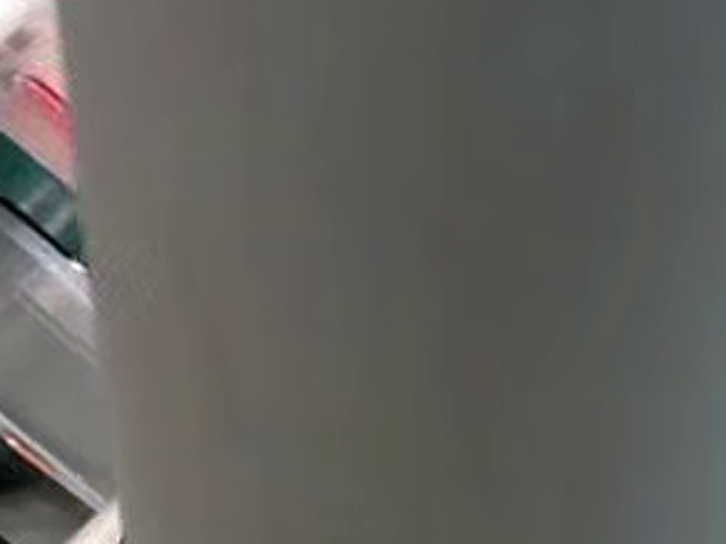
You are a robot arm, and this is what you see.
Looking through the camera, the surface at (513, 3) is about 42 mm away.
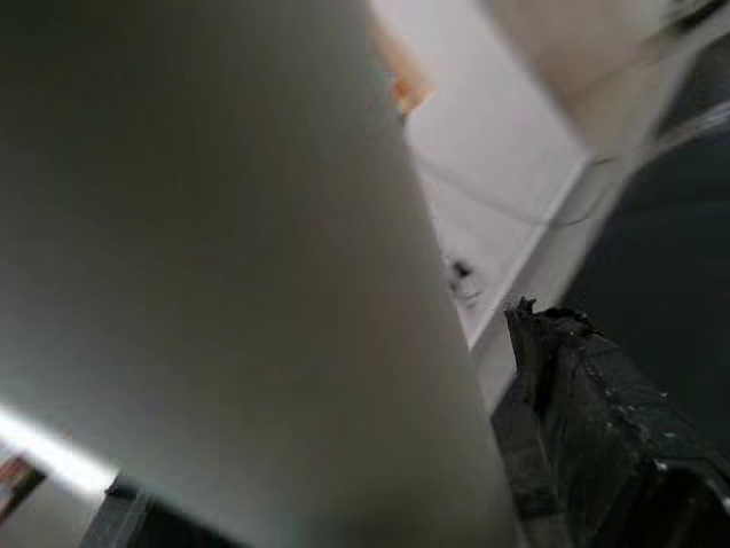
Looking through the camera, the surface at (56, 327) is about 37 mm away.
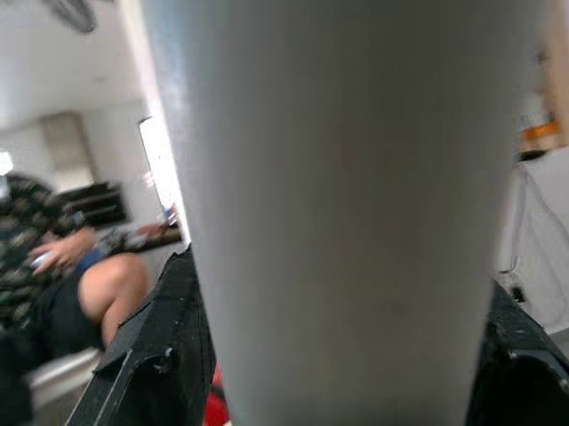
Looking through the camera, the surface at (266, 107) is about 42 mm away.
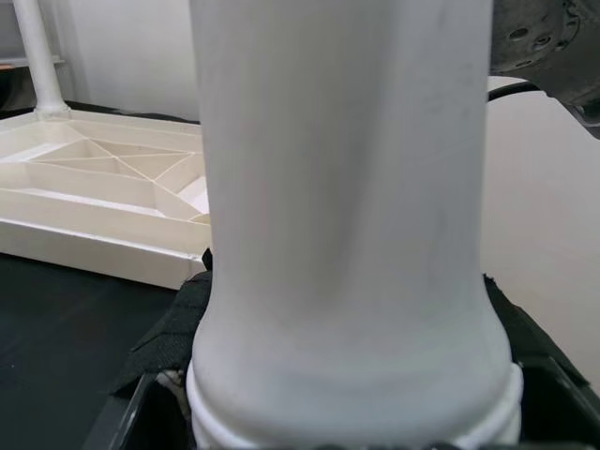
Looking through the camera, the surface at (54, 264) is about 331 mm away.
